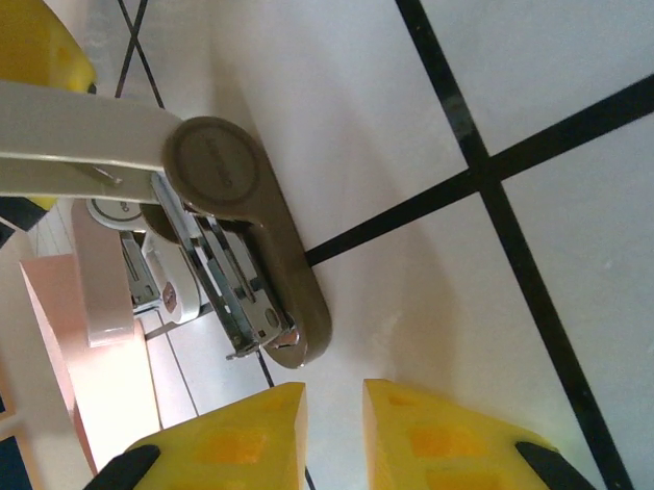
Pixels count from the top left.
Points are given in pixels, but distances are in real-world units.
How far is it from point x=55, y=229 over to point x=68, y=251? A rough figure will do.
approximately 4 cm
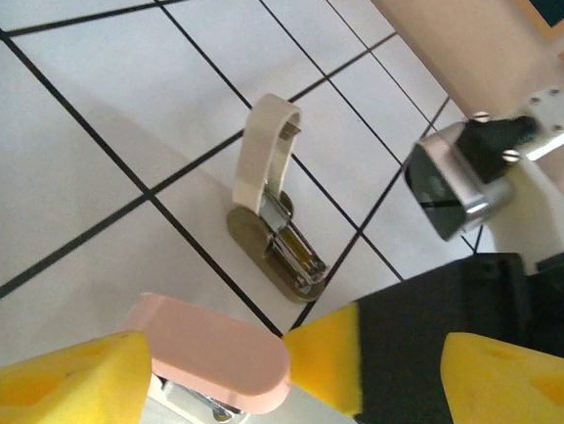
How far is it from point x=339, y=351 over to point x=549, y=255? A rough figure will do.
approximately 8 cm
